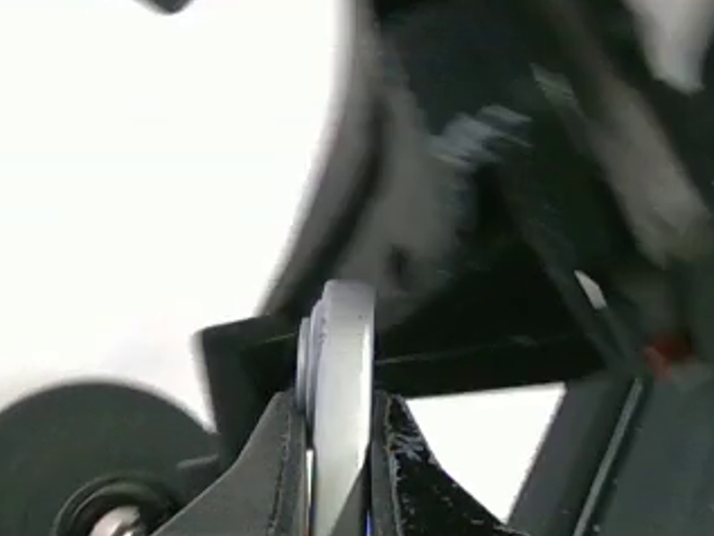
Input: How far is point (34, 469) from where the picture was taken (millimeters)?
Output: 336
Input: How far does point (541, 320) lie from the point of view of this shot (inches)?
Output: 6.6
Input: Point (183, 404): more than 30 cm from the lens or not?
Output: Yes
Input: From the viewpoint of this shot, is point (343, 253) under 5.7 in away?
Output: No
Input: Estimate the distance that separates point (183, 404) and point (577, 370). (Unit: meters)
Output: 0.222
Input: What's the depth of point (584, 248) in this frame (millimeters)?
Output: 144
